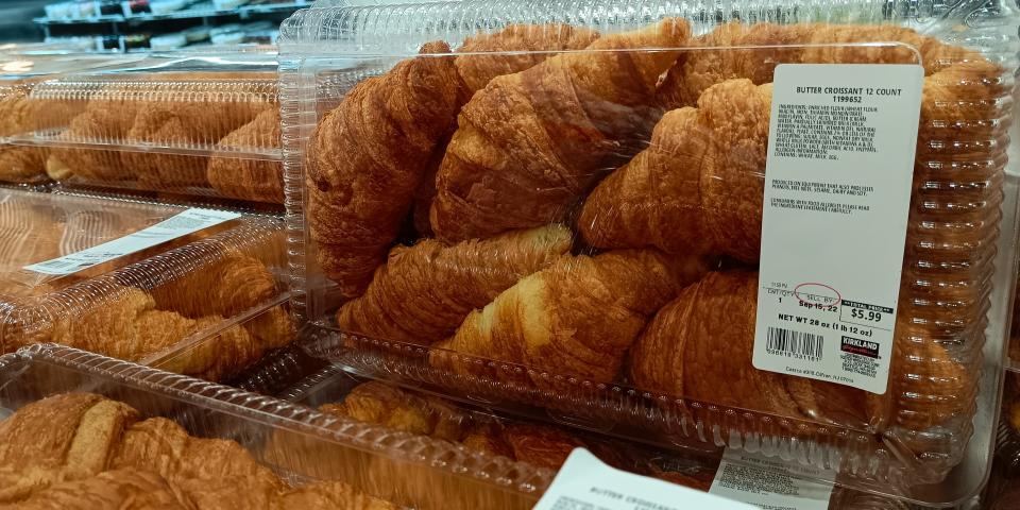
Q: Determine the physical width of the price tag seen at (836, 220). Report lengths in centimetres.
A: 6.0 centimetres
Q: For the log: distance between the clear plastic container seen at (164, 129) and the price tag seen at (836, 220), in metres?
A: 0.603 metres
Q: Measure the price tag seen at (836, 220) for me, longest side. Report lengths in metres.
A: 0.133 metres
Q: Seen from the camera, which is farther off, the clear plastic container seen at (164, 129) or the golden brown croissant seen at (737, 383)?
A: The clear plastic container
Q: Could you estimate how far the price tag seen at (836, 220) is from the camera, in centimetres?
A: 48.1 centimetres
